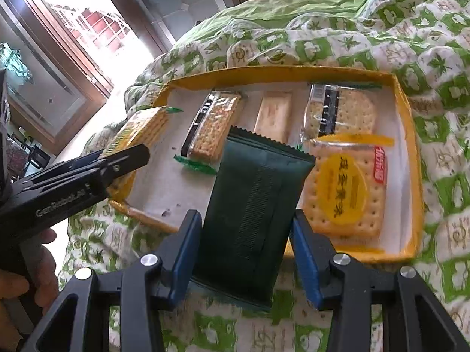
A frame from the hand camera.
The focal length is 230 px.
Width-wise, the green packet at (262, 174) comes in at 4.4 cm.
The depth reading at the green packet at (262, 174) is 11.8 cm.
